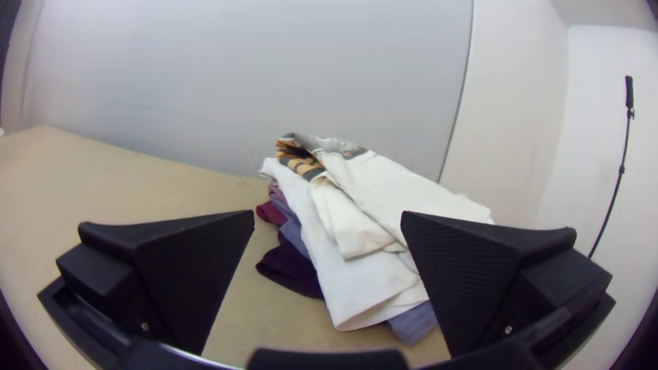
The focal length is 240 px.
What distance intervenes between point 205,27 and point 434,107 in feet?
2.288

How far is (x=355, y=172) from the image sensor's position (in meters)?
0.291

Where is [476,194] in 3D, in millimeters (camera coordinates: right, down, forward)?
(535, 139, 730)

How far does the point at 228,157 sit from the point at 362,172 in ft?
1.363

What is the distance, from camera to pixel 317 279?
0.813 feet

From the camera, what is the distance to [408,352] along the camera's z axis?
16.9 centimetres

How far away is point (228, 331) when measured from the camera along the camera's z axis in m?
0.157

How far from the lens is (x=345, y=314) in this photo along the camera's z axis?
18.2 cm

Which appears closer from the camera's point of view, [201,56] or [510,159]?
[201,56]

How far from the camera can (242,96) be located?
545mm

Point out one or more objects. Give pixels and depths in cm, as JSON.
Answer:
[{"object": "white t-shirt", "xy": [384, 185], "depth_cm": 27.2}]

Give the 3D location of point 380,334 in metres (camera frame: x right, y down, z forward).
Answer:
(0.053, 0.189, 0.194)

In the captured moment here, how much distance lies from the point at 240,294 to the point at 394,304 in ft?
0.526

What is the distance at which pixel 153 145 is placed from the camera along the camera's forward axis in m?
0.515

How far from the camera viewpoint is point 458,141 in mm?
703

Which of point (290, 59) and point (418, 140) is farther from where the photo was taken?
point (418, 140)

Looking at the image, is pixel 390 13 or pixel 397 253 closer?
pixel 397 253

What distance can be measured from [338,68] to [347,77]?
36mm
